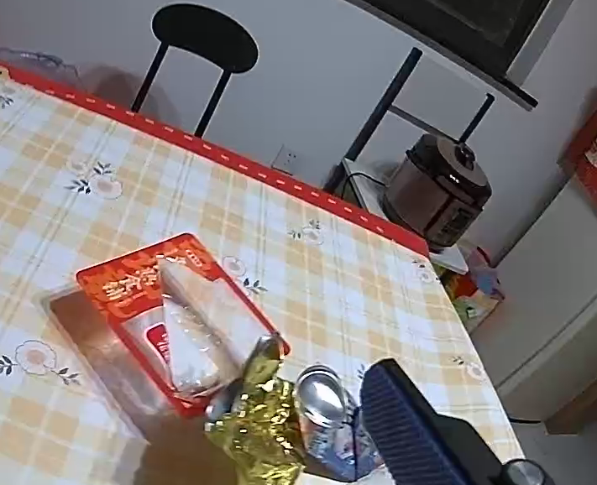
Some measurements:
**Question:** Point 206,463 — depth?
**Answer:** 0.36 m from the camera.

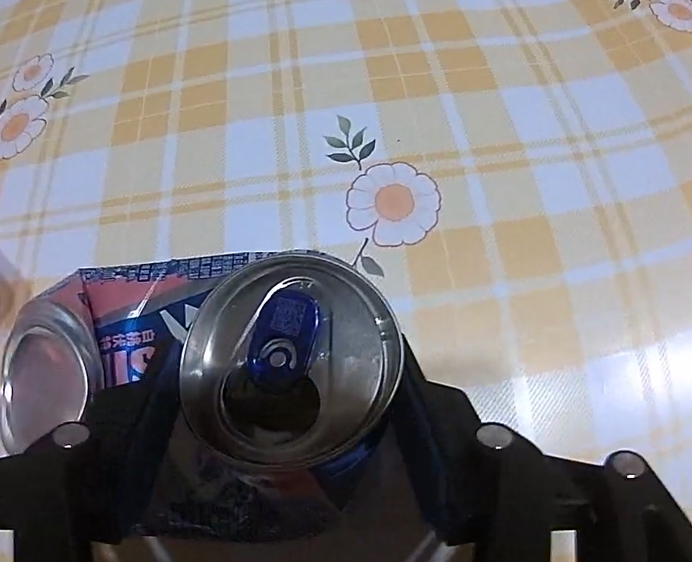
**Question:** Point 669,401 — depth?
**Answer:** 0.12 m from the camera.

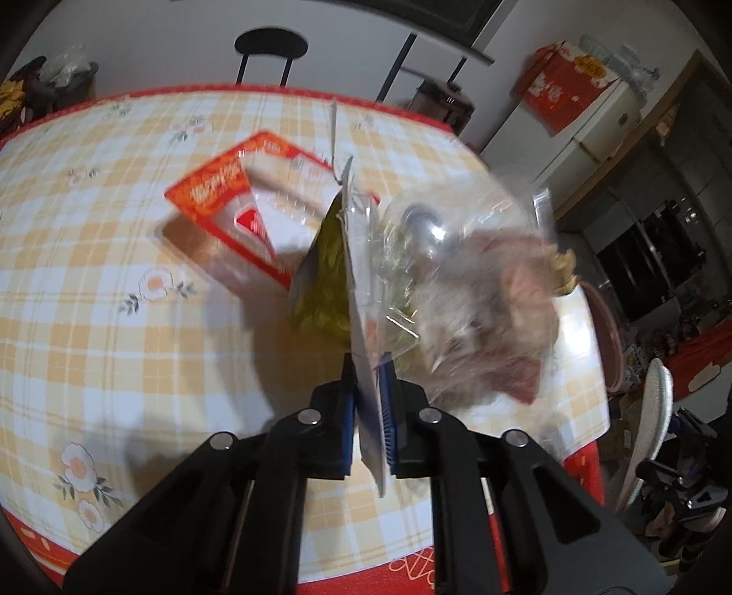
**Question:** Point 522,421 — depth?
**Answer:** 0.23 m from the camera.

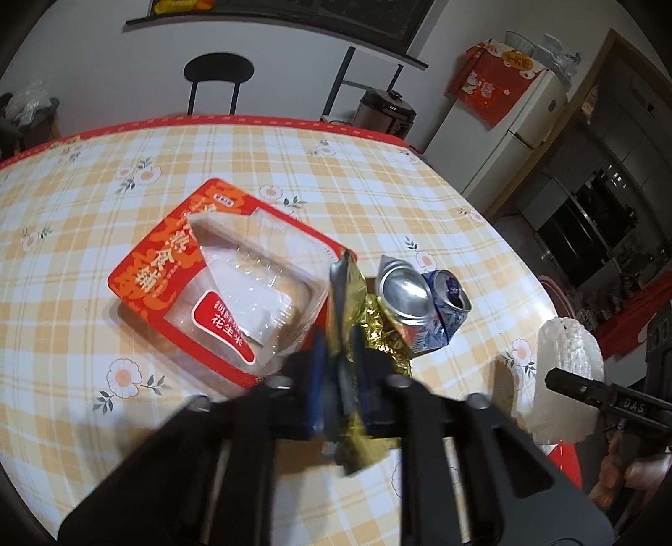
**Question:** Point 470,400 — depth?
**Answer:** 0.06 m from the camera.

